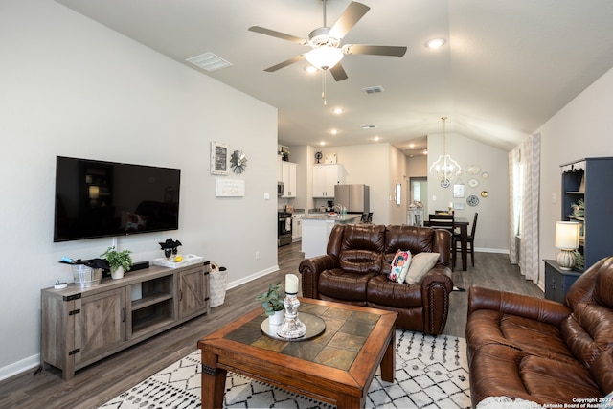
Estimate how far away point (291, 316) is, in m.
1.913
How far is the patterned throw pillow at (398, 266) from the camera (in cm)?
329.3
